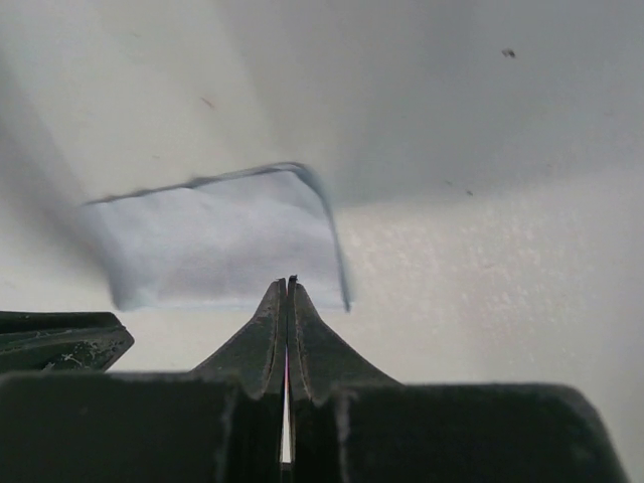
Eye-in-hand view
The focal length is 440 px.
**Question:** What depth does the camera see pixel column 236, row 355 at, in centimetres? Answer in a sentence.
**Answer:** Along the camera's viewing axis, pixel column 236, row 355 is 8.4 centimetres out.

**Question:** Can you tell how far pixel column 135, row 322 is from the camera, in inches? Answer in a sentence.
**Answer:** From the lens, pixel column 135, row 322 is about 10.0 inches away.

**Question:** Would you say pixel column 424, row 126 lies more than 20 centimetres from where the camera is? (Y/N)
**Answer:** N

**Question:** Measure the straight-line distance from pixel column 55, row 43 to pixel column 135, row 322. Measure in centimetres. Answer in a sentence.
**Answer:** Measured in 3D, the distance from pixel column 55, row 43 to pixel column 135, row 322 is 15.5 centimetres.

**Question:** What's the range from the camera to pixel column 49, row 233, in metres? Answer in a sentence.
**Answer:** Pixel column 49, row 233 has a depth from the camera of 0.239 metres.

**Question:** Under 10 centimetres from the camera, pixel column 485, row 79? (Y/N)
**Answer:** N

